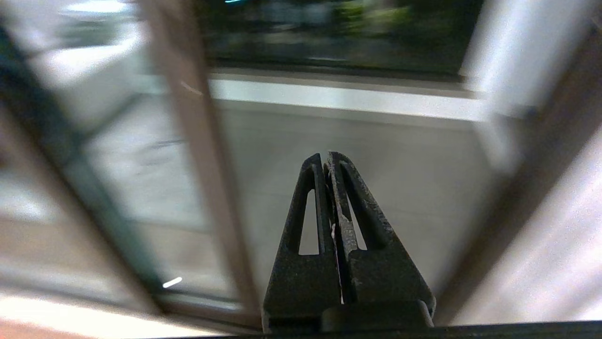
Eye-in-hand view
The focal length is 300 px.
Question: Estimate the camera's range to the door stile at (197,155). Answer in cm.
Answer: 56.5

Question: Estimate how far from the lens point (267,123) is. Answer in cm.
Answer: 206.7

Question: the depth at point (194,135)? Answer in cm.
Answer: 52.9

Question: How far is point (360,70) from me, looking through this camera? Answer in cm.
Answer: 201.6

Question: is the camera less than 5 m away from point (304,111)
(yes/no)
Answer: Yes.

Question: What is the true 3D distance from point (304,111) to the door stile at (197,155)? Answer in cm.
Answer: 169.9

